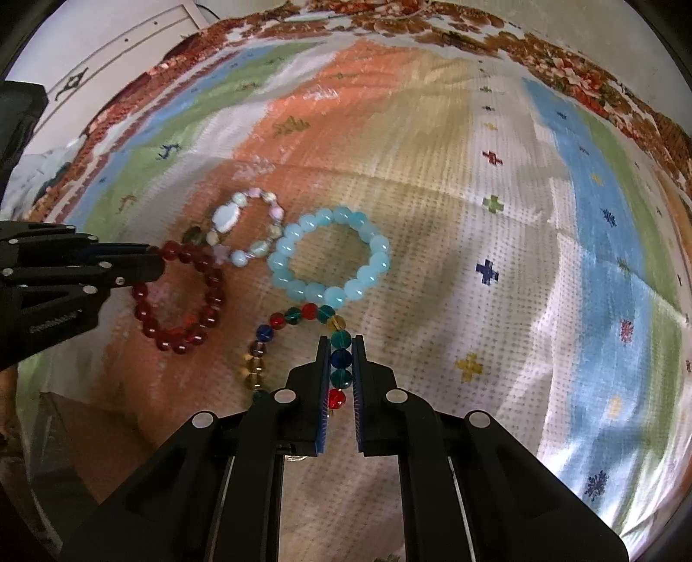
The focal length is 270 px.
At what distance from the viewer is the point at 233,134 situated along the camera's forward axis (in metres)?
0.226

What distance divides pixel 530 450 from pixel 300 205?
20.7cm

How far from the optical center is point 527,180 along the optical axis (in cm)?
16.9

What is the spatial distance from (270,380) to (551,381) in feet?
0.510

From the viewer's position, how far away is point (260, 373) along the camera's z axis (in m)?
0.128

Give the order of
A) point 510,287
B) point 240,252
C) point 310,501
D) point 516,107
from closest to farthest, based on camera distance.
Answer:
point 310,501, point 510,287, point 240,252, point 516,107

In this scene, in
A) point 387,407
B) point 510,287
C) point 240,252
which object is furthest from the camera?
point 240,252

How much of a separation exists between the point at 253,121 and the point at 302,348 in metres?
0.240

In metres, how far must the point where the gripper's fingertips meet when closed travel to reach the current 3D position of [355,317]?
0.021

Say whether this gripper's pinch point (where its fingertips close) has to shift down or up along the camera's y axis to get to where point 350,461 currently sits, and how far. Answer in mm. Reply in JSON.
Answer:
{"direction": "down", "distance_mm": 49}

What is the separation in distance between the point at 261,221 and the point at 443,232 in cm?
11.9

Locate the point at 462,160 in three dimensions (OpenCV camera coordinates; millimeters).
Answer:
(94, -98, 182)

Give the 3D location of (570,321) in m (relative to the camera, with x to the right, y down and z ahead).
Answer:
(0.142, 0.024, 0.122)

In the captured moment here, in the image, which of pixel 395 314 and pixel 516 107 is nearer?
pixel 395 314

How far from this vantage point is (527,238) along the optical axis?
0.147m

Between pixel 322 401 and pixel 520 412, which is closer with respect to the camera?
pixel 322 401

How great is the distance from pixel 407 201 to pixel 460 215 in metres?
0.037

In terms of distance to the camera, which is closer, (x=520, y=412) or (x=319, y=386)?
(x=319, y=386)

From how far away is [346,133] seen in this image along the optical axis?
0.681 ft

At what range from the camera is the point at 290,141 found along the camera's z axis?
0.210m

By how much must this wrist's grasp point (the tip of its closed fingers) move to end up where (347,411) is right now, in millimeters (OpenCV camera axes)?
(0, 26, -11)

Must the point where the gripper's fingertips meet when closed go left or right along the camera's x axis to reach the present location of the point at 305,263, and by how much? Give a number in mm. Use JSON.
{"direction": "left", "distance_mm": 24}

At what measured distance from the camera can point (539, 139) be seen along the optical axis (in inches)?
7.65

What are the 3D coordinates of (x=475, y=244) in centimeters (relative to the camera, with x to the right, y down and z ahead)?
(8.0, -2.4, 14.9)

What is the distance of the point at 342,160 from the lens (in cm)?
19.0

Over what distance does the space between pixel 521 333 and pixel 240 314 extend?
0.525 feet

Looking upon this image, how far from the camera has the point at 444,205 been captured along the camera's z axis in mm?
163
